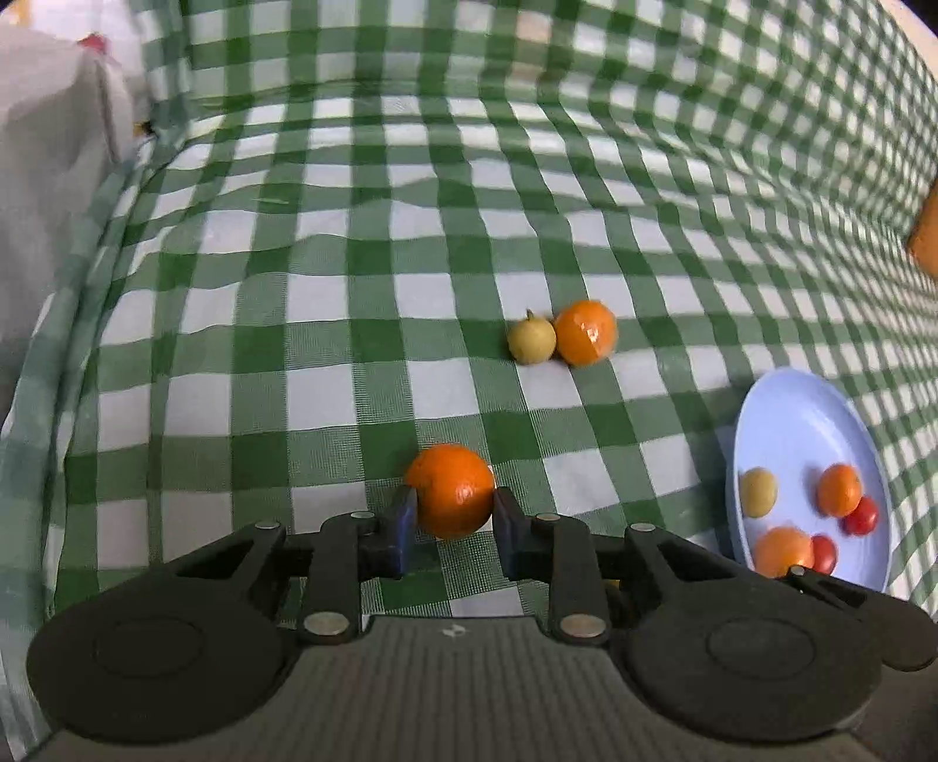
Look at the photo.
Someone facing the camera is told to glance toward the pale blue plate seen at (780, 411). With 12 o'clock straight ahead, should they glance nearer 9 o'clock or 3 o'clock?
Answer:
9 o'clock.
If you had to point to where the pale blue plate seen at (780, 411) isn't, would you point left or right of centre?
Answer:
Left.
